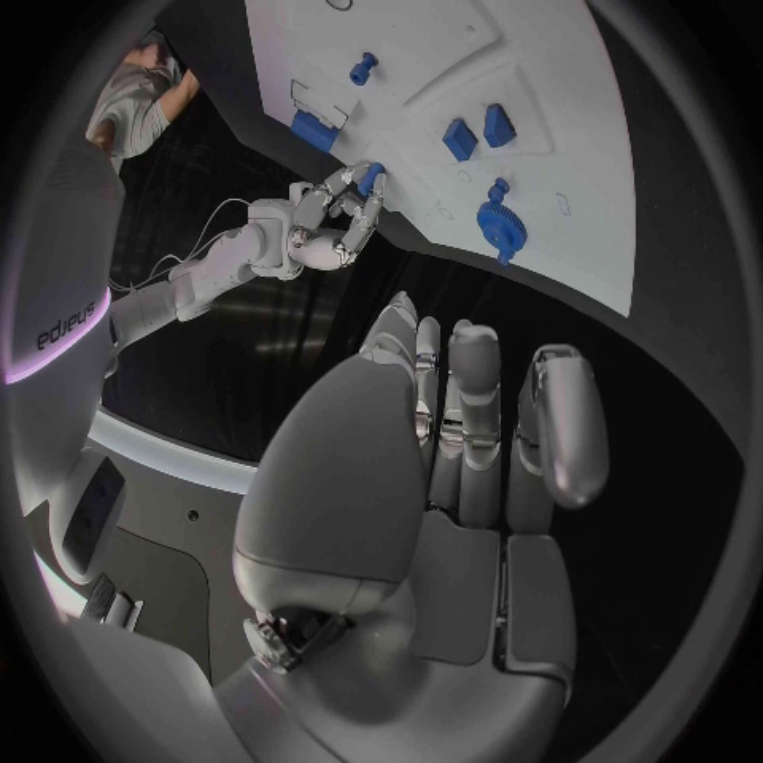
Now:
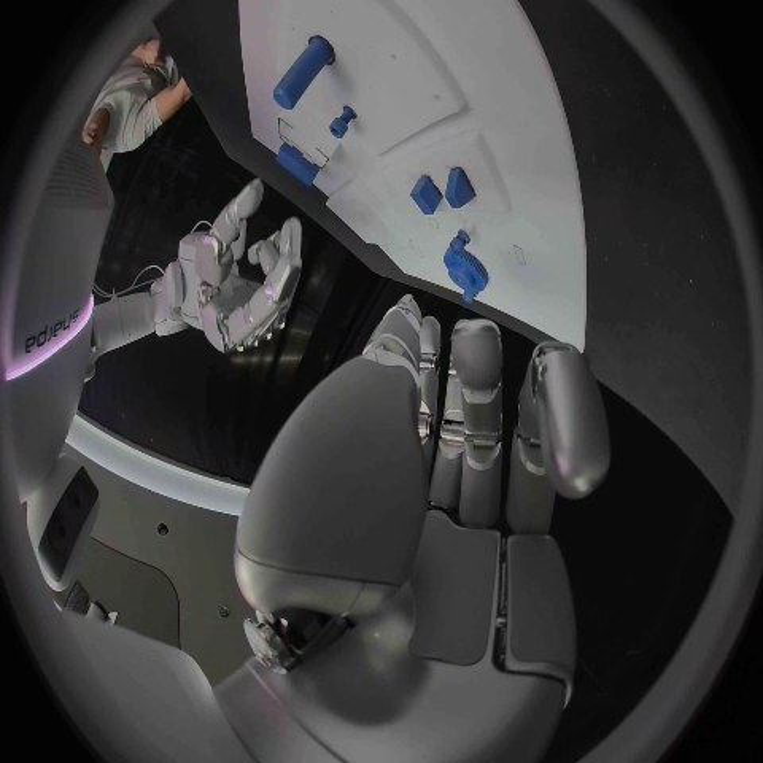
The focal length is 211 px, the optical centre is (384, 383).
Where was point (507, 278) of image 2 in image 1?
[548, 234]
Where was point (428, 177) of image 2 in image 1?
[461, 120]
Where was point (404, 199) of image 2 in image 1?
[433, 152]
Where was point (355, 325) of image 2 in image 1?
[378, 303]
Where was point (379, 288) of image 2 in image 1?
[401, 264]
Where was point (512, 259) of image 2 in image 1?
[554, 210]
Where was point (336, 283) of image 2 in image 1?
[357, 262]
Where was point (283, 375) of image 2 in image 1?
[307, 361]
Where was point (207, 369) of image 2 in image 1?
[231, 359]
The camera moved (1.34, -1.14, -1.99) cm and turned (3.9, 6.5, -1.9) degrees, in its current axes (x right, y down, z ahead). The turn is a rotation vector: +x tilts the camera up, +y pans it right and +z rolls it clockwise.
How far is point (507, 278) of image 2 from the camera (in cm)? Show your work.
In image 1: (548, 234)
Lens distortion: too large to triangulate
Depth by eye: about 20.0 cm
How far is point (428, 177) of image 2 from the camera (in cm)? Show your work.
In image 1: (461, 120)
Lens distortion: too large to triangulate
Depth by eye: about 14.2 cm
